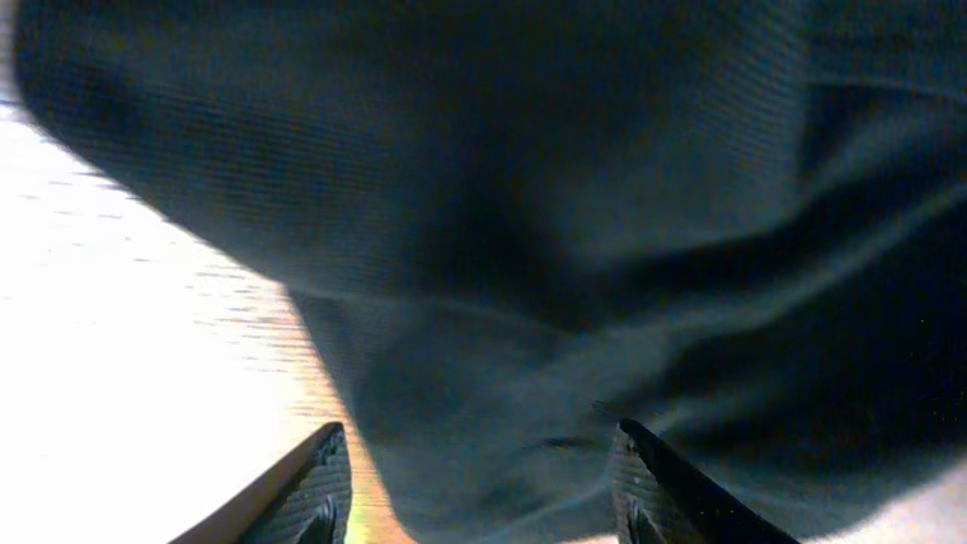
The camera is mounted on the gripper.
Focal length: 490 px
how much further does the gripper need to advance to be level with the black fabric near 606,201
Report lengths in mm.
13 millimeters
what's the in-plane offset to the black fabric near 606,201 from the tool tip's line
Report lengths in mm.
right 23 millimeters / up 45 millimeters
